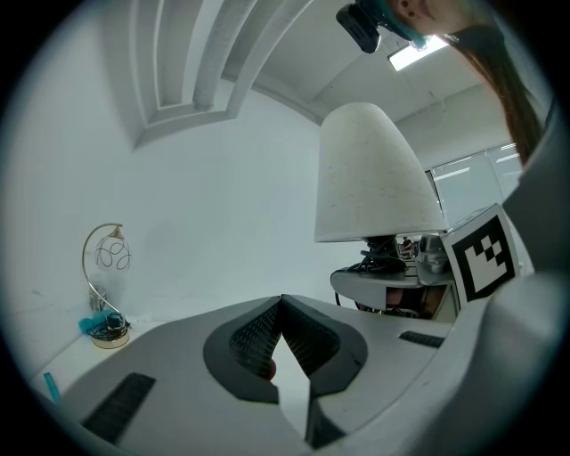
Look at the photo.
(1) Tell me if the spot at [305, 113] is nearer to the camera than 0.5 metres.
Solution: No
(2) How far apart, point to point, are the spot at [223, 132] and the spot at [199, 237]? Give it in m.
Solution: 0.649 metres
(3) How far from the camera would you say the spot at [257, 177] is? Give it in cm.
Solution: 76.9 centimetres
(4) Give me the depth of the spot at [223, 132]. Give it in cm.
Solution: 68.4 centimetres
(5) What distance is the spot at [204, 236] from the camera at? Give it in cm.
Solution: 57.1 centimetres
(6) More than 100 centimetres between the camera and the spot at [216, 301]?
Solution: No
